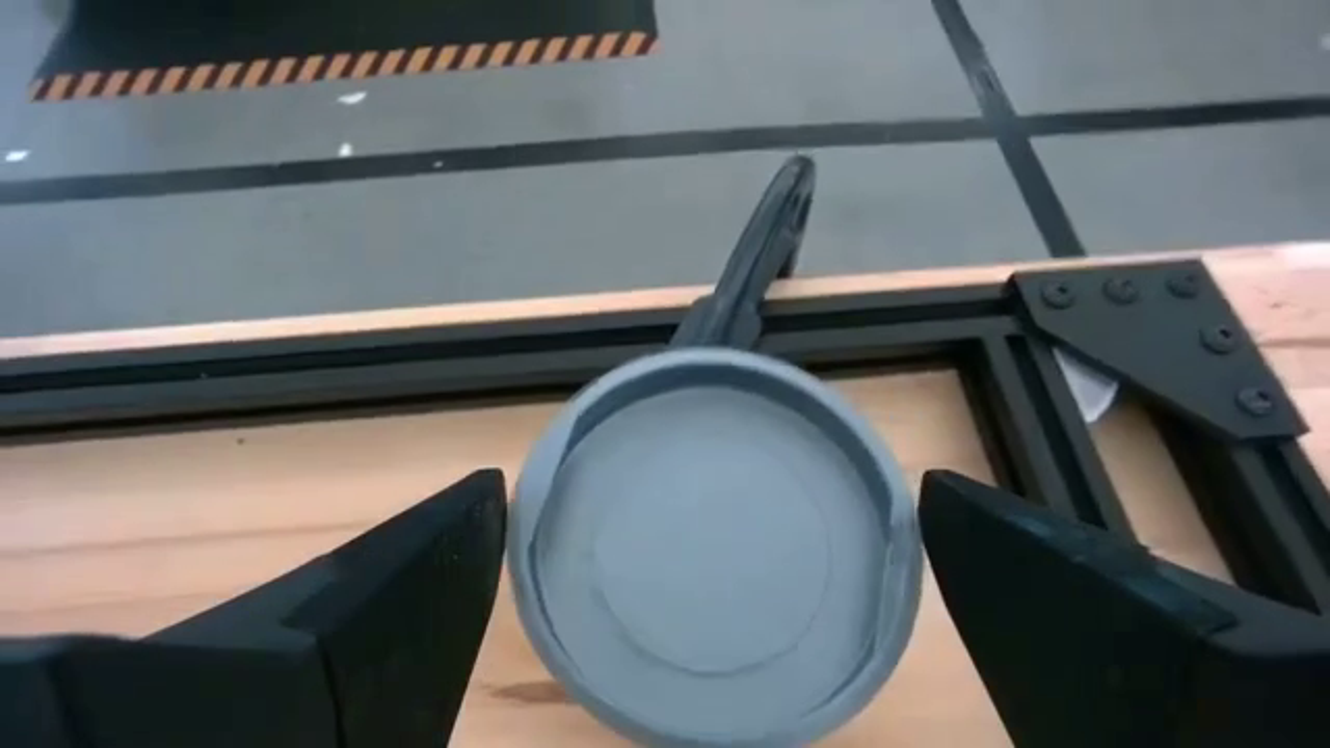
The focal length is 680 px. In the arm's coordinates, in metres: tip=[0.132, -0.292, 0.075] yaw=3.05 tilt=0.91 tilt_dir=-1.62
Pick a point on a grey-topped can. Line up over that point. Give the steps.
Grey-topped can: pixel (713, 545)
Spot straight below the gripper: (725, 502)
Error right in the picture ≈ -0.002 m
Error up in the picture ≈ -0.007 m
Picture right, in the arm's axes = (cos(yaw), sin(yaw)) = (cos(3.05), sin(3.05)) = (-0.996, 0.091)
Picture up, in the arm's axes = (-sin(yaw), cos(yaw)) = (-0.091, -0.996)
Move = error right × picture right + error up × picture up = -0.002 × (-0.996, 0.091) + (-0.007) × (-0.091, -0.996) = (0.003, 0.007) m
Goal = tip + move = (0.132, -0.292) + (0.003, 0.007) = (0.135, -0.285) m
Length of the move = √(0.003² + 0.007²) = 0.008 m
Lined up to begin with (within 0.02 m)? 0.008 < 0.02, so yes
